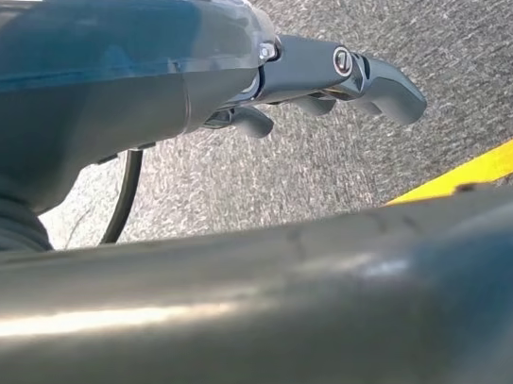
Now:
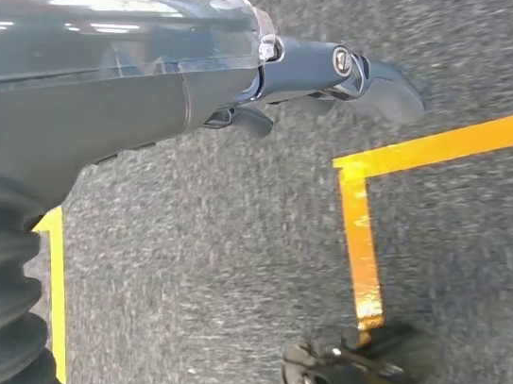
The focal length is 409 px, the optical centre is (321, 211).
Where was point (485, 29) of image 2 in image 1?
out of view
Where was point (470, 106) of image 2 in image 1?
out of view
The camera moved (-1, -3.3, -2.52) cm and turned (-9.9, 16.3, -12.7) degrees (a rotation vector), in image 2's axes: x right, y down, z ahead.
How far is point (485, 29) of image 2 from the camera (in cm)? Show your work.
Match in image 1: out of view, so can't triangulate
Estimated depth ≈ 41.3 cm
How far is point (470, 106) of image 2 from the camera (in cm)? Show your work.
Match in image 1: out of view, so can't triangulate
Estimated depth ≈ 41.8 cm
